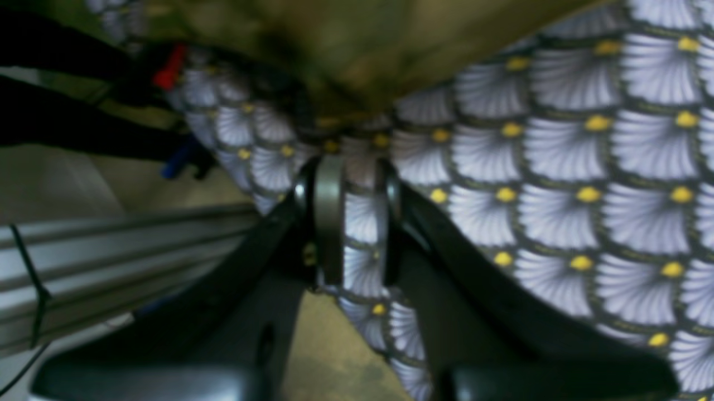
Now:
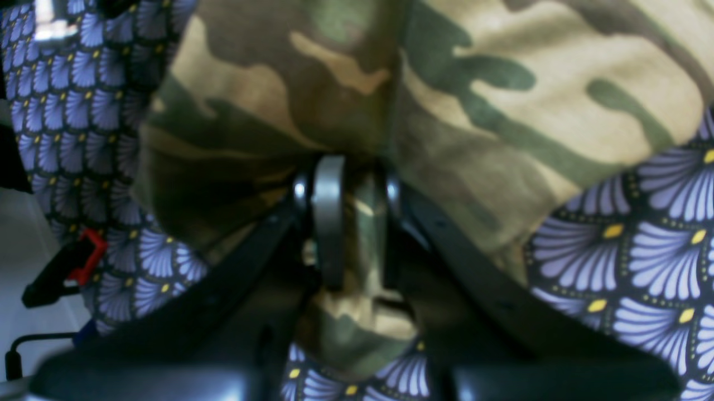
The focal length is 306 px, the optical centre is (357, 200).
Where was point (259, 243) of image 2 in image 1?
on the gripper
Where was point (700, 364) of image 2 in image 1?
out of view
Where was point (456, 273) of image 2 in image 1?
on the gripper
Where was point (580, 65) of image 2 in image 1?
out of view
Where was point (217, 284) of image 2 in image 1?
on the gripper
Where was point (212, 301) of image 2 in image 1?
on the gripper
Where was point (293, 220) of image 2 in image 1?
on the gripper
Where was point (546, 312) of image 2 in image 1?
on the gripper
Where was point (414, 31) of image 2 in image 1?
out of view
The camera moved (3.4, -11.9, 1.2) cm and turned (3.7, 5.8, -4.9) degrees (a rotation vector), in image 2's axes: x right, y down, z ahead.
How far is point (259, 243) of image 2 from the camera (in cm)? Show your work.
Same point in image 1: it moves with the camera, so can't triangulate
Depth ≈ 7.4 cm
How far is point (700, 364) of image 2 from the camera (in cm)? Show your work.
Same point in image 1: out of view, so can't triangulate
Depth ≈ 9.0 cm
